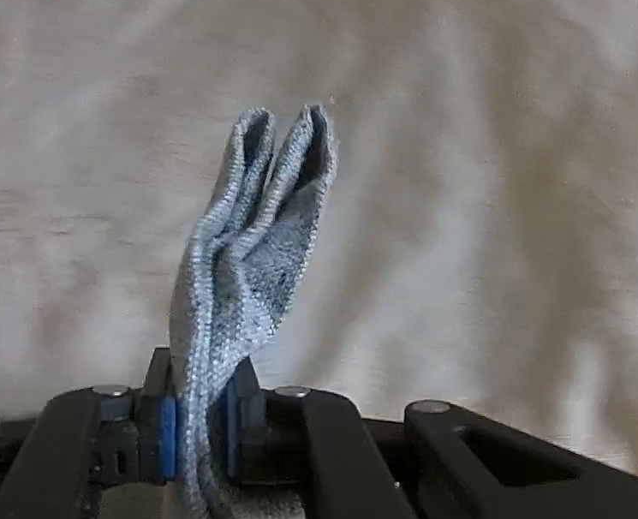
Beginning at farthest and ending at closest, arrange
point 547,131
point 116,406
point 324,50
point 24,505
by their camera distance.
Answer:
point 324,50 → point 547,131 → point 116,406 → point 24,505

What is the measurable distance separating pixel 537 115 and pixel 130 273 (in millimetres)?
249

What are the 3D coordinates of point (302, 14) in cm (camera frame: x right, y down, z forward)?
(-0.7, -17.4, 42.7)

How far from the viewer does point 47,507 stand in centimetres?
6.0

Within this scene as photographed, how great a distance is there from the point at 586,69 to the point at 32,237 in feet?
1.18

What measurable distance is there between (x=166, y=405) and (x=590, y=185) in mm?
267

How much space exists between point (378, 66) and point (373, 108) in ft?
0.10

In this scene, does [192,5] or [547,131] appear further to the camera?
[192,5]

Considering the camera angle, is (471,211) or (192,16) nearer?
(471,211)

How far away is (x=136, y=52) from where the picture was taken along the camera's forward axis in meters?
0.46

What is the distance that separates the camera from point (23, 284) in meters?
0.37

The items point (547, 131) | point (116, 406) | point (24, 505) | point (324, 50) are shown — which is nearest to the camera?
point (24, 505)

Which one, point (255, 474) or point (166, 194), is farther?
point (166, 194)

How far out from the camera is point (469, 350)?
297 millimetres

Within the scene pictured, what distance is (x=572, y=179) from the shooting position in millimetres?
307

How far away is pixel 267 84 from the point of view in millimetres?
404

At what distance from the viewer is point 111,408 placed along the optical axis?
0.09 metres

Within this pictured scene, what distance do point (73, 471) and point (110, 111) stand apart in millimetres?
407

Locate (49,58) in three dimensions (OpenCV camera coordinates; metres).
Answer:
(-0.228, -0.173, 0.486)

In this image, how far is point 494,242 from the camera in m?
0.32

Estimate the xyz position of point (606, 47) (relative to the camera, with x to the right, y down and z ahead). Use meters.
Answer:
(0.166, -0.112, 0.314)

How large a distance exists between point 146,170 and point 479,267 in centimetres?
21.8

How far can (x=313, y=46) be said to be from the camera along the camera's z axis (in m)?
0.41
